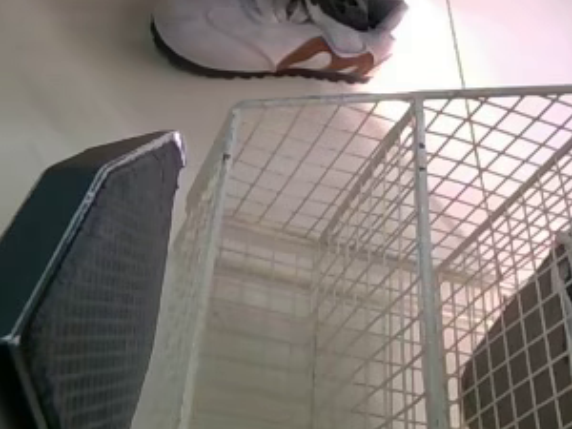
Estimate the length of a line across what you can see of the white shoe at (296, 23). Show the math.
True size ~ 14.3 cm
Edge pixels: (153, 19), (393, 27)
Apparent size = sqrt((393 - 153)**2 + (27 - 19)**2) = 240 px
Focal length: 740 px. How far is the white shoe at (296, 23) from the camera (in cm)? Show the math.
Distance from the camera = focal length * true size / apparent size = 740 * 14.3 / 240 = 44.1 cm
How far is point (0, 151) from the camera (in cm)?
35.0
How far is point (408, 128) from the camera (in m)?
0.286
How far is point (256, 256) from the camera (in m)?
0.376
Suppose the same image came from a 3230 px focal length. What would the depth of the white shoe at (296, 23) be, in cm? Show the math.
Distance from the camera = focal length * true size / apparent size = 3230 * 14.3 / 240 = 192.5 cm
